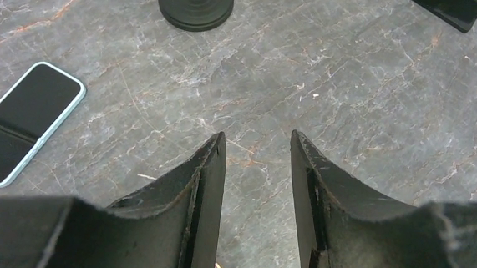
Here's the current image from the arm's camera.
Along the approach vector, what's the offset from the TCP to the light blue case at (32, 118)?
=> ~6.0 inches.
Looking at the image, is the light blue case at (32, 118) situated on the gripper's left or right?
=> Left.
